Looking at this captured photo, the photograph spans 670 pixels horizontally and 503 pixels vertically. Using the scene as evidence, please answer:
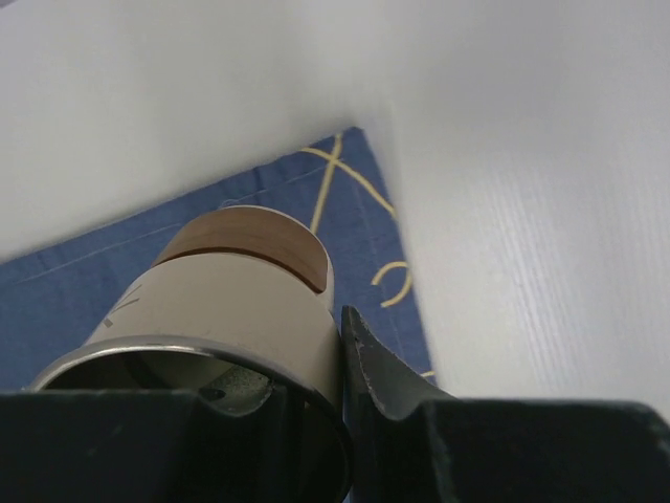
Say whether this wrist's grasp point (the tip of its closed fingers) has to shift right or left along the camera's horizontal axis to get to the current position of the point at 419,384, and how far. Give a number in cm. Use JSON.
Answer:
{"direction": "right", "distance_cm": 2.0}

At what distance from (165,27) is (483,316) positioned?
0.307 m

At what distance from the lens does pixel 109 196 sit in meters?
0.324

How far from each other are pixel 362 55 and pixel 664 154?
203 mm

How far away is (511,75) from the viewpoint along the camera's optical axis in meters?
0.260

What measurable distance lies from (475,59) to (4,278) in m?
0.417

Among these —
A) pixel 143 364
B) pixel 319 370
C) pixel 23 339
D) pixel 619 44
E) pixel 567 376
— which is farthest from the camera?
pixel 23 339

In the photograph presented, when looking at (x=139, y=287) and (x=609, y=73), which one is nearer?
(x=139, y=287)

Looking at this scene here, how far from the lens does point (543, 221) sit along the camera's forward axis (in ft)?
0.911

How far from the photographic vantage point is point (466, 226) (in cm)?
28.6

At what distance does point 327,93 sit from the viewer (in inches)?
11.02

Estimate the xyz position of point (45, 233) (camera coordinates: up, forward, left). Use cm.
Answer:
(1.8, 34.1, 24.3)

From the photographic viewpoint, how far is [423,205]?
0.288 metres

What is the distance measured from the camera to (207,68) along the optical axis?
0.945 feet

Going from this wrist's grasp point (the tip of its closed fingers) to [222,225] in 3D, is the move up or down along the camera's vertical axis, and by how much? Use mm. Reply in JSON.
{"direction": "up", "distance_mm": 29}

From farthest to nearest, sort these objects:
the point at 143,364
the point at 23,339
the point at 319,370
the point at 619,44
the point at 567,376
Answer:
the point at 23,339 > the point at 567,376 > the point at 619,44 > the point at 143,364 > the point at 319,370

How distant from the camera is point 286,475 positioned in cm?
6.8

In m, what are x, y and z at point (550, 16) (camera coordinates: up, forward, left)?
(0.147, 0.249, -0.132)

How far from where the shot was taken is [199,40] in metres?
0.285

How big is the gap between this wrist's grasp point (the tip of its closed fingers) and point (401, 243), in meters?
0.156

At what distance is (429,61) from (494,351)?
21.0 cm

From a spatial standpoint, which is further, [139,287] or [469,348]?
[469,348]

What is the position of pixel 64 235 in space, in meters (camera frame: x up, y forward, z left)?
(0.016, 0.338, 0.225)

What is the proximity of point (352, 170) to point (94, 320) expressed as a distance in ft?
0.841

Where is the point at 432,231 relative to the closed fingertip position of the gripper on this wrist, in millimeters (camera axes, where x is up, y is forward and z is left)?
(37, 142, -73)

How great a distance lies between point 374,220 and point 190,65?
17.1 centimetres

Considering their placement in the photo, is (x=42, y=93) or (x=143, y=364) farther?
(x=42, y=93)
